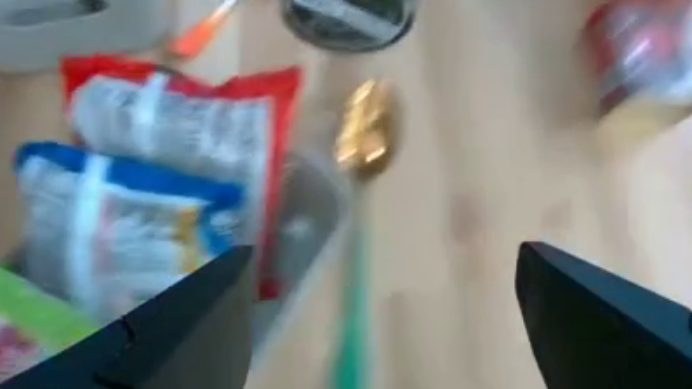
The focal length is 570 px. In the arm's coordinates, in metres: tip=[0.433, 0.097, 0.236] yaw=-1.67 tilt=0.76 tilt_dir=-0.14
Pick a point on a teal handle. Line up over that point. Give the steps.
Teal handle: pixel (352, 362)
Where the gripper would land: (348, 371)
Offset right in the picture ≈ 0.002 m
Offset up in the picture ≈ 0.005 m
Picture right, in the arm's axes = (cos(yaw), sin(yaw)) = (cos(-1.67), sin(-1.67)) = (-0.099, -0.995)
Picture up, in the arm's axes = (-sin(yaw), cos(yaw)) = (0.995, -0.099)
Move = offset right · picture right + offset up · picture up = 0.002 · (-0.099, -0.995) + 0.005 · (0.995, -0.099) = (0.005, -0.002) m
New position = tip + move = (0.433, 0.097) + (0.005, -0.002) = (0.438, 0.095) m
Length of the move = √(0.005² + (-0.002)²) = 0.005 m
Lined up before moving (within 0.02 m)? 0.005 < 0.02, so yes
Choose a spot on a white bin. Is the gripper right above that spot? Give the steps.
White bin: pixel (96, 16)
Where the gripper would land: (348, 371)
Offset right in the picture ≈ -0.155 m
Offset up in the picture ≈ 0.199 m
Picture right, in the arm's axes = (cos(yaw), sin(yaw)) = (cos(-1.67), sin(-1.67)) = (-0.099, -0.995)
Picture up, in the arm's axes = (-sin(yaw), cos(yaw)) = (0.995, -0.099)
Move = offset right · picture right + offset up · picture up = -0.155 · (-0.099, -0.995) + 0.199 · (0.995, -0.099) = (0.213, 0.135) m
New position = tip + move = (0.433, 0.097) + (0.213, 0.135) = (0.646, 0.232) m
Length of the move = √(0.213² + 0.135²) = 0.252 m
Lined up (within 0.02 m)? 0.252 ≥ 0.02, so no
